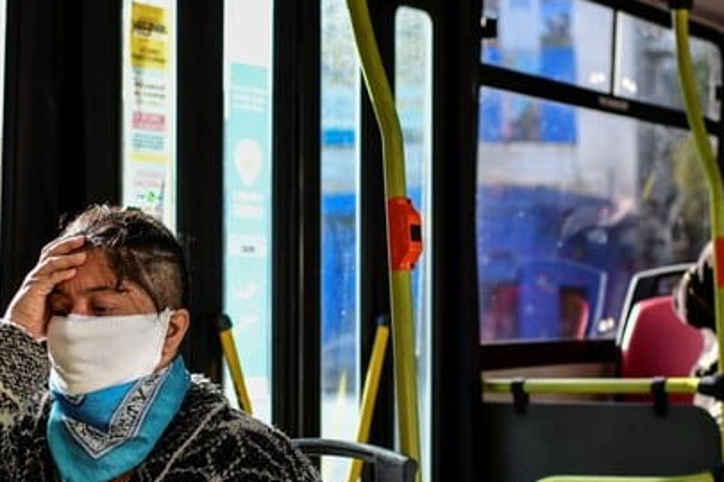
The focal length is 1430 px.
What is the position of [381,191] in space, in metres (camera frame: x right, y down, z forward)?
(0.05, -0.13, 3.94)

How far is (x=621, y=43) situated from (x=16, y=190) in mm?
2753

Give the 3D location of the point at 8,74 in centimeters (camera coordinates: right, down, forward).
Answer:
(-75, -35, 304)

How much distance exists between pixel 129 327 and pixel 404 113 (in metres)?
2.18

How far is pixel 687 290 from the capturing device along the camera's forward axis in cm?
424

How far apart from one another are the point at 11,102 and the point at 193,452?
1.29 meters

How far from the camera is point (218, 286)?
11.2 ft

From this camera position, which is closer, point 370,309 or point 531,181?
point 370,309

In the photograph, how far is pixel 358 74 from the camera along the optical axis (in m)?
3.92

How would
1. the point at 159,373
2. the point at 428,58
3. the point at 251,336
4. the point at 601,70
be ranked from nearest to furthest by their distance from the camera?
the point at 159,373 → the point at 251,336 → the point at 428,58 → the point at 601,70

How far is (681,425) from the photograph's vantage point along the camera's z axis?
3.89 m

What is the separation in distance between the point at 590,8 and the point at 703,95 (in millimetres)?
979

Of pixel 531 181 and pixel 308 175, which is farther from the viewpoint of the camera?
pixel 531 181

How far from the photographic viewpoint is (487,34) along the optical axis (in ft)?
14.4

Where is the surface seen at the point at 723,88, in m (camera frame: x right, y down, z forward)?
(1.47, -0.62, 5.88)

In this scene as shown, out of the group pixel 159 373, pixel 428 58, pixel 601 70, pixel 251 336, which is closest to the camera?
pixel 159 373

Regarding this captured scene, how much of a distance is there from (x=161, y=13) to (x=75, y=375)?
150cm

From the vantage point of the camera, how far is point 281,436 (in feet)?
6.74

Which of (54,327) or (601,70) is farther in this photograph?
(601,70)

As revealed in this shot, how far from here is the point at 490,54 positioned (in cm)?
445

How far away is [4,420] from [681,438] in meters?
2.24

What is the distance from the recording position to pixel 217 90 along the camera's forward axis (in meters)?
3.45

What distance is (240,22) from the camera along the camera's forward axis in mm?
3550
